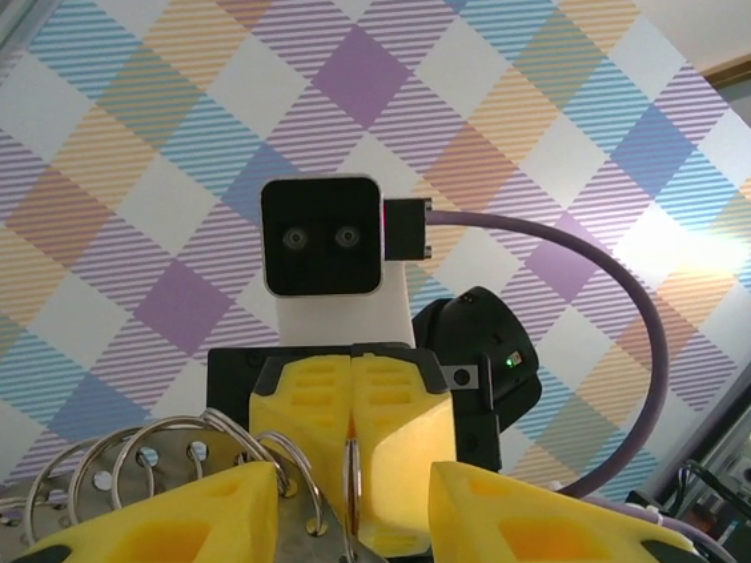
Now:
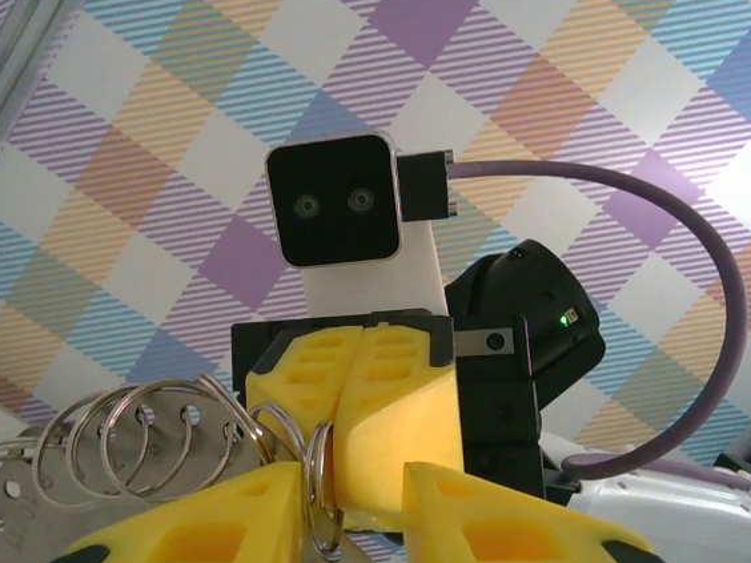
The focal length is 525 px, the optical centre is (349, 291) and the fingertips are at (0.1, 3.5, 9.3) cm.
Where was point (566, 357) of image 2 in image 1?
[508, 398]
